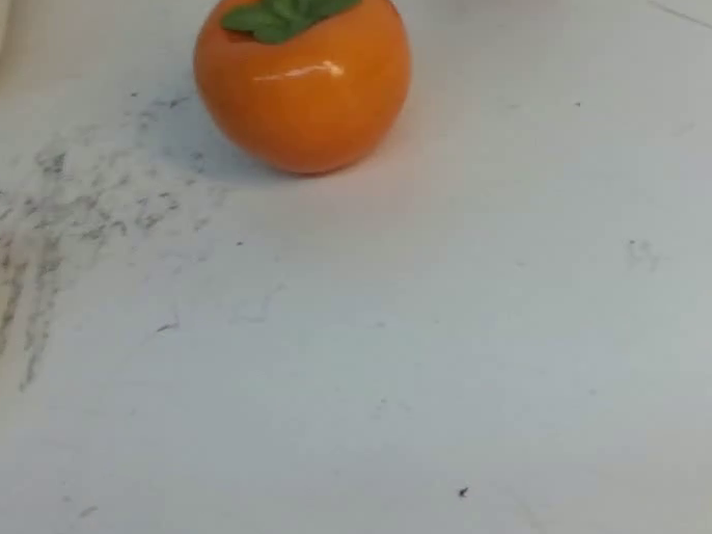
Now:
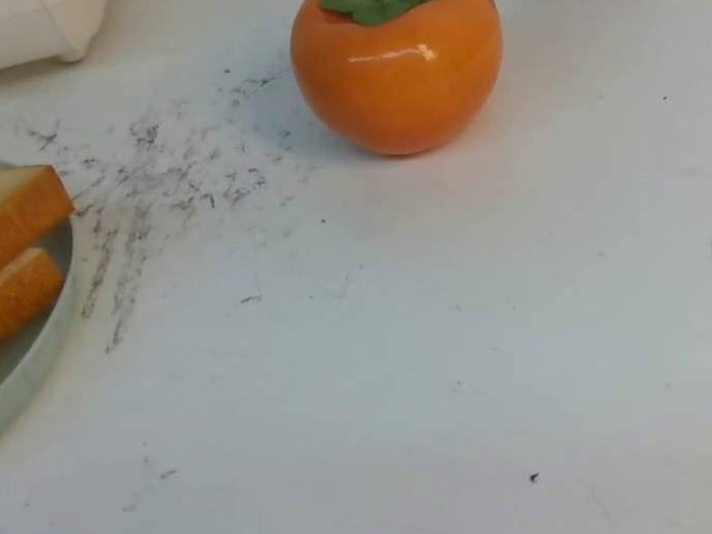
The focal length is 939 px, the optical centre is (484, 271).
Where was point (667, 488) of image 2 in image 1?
[592, 491]
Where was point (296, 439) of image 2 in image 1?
[219, 468]
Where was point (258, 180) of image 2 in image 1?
[171, 204]
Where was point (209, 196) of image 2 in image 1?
[120, 224]
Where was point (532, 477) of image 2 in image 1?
[461, 492]
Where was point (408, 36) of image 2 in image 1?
[312, 53]
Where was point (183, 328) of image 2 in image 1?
[98, 361]
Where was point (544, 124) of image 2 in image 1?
[458, 134]
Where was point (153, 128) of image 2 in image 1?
[59, 156]
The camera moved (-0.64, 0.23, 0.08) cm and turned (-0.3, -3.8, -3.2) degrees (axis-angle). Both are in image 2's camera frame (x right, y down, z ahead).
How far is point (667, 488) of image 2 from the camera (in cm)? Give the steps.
In image 1: (592, 491)
Lens distortion: small
With the camera's turn undone = (592, 491) rotated by (0.3, 3.8, 3.2) degrees = (643, 495)
Disparity in x = 643 - 667 = -24 px
Pixels from centre = 643 - 484 = 159 px
Depth = (focal length * move right - pixels from centre * move ahead) / disparity = (939 * (-0.64) - 159 * 0.08) / (-24) = (-600.96 - 12.72) / (-24) = -613.68 / (-24) = 25.6 cm
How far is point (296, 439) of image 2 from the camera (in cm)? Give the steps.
In image 1: (219, 468)
Lens distortion: small
With the camera's turn undone = (219, 468) rotated by (0.3, 3.8, 3.2) degrees = (275, 447)
Disparity in x = 275 - 296 = -21 px
Pixels from centre = 275 - 484 = -209 px
Depth = (focal length * move right - pixels from centre * move ahead) / disparity = (939 * (-0.64) - (-209) * 0.08) / (-21) = (-600.96 - (-16.72)) / (-21) = -584.24 / (-21) = 27.8 cm
